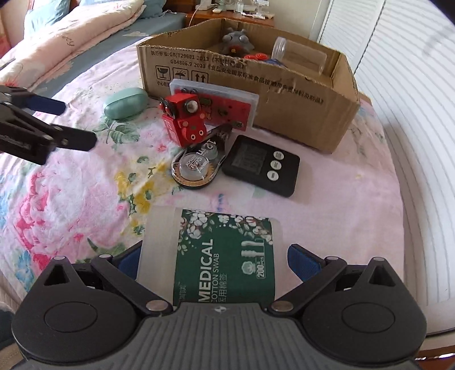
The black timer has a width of 68 mm.
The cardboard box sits 183 mm from the camera.
